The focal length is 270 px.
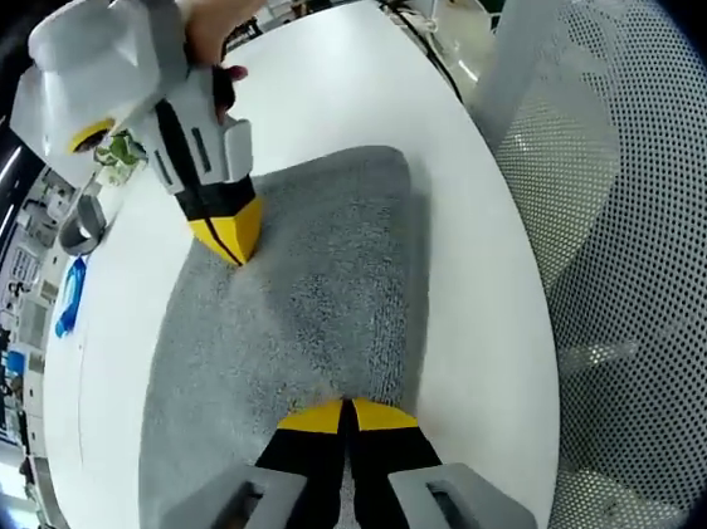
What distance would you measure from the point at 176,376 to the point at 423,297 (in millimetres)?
179

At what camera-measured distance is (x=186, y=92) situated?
0.291ft

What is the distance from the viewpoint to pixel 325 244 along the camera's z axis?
0.156 metres

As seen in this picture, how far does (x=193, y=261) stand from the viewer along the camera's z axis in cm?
19.3

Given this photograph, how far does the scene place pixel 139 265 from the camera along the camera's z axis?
253mm

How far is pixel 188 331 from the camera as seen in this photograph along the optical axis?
0.539 ft

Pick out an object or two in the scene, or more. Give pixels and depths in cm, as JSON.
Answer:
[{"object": "grey terry towel", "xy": [305, 314], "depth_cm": 14.2}, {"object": "white table", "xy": [342, 76], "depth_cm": 30.3}]

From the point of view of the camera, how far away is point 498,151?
0.589 ft

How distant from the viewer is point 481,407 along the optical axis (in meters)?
0.103

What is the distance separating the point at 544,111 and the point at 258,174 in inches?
9.87

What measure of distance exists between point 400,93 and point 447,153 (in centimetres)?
11.8

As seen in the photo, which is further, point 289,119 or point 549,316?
point 289,119

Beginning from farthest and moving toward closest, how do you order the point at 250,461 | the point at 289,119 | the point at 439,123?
the point at 289,119, the point at 439,123, the point at 250,461

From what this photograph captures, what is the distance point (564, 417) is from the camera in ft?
0.286

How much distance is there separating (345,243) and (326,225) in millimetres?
19

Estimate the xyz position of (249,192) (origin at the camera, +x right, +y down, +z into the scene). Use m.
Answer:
(-0.062, -0.043, 0.148)

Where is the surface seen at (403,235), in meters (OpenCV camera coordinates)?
(0.027, -0.016, 0.145)

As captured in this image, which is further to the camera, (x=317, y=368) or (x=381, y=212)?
(x=381, y=212)
